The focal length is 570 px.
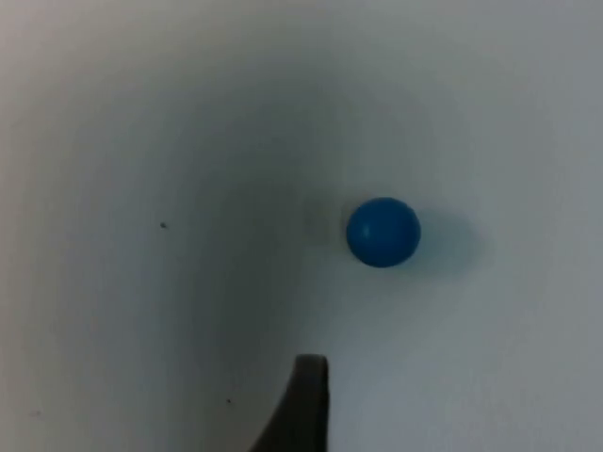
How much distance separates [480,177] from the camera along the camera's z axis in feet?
1.175

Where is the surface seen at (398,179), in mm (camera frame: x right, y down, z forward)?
(61, -40, 360)

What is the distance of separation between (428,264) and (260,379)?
4.98 inches

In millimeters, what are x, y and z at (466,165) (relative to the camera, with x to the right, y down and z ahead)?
(103, -48, 359)

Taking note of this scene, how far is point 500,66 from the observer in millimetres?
361

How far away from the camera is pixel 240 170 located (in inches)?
14.31

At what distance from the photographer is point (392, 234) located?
0.320 m

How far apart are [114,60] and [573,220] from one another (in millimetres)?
304

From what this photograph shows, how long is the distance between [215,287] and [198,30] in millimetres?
164

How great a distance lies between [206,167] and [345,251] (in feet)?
0.338

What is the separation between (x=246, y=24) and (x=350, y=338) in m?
0.210

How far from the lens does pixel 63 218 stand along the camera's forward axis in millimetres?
366

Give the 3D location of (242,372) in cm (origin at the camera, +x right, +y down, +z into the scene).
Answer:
(-3.6, 8.1, 35.9)

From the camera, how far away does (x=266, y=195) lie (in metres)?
0.362

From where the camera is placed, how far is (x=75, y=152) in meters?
0.367

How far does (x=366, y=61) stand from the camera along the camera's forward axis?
1.194ft

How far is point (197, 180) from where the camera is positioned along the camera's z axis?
364mm

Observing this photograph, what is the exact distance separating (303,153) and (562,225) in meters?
0.165
